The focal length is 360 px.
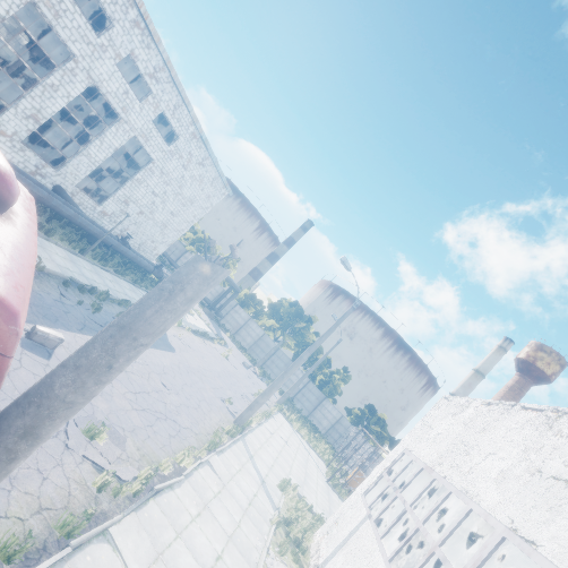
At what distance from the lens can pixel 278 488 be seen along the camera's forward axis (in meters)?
16.3

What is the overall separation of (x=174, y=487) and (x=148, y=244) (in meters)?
27.1

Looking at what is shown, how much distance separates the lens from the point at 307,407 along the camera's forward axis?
4718 cm

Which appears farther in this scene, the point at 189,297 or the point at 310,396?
the point at 310,396

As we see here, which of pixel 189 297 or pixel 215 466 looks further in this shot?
pixel 215 466

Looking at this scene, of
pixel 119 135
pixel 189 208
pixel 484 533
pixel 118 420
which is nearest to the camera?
pixel 118 420

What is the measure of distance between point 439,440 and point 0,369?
1321cm

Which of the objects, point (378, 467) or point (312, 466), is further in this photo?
point (312, 466)

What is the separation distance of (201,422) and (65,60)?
1873 centimetres

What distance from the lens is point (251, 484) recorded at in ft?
46.0

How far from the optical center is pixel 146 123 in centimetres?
2351

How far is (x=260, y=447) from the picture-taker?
1909cm

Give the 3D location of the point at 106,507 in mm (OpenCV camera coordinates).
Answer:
(-3410, 4270, 6928)

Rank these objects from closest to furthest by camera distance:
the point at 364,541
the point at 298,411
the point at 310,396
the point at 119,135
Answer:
the point at 364,541 → the point at 119,135 → the point at 298,411 → the point at 310,396

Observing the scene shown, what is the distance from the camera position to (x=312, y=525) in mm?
14811

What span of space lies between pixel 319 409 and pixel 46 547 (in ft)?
145

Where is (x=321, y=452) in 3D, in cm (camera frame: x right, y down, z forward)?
(342, 1565, 3440)

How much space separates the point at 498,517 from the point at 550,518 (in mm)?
1200

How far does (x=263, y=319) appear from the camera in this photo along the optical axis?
53.7 m

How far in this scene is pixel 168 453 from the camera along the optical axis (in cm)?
1049

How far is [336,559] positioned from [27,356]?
1056 centimetres

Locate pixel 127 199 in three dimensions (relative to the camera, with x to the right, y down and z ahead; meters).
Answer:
(-12.07, -6.46, 27.11)

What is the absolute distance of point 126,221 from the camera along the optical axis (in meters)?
28.7
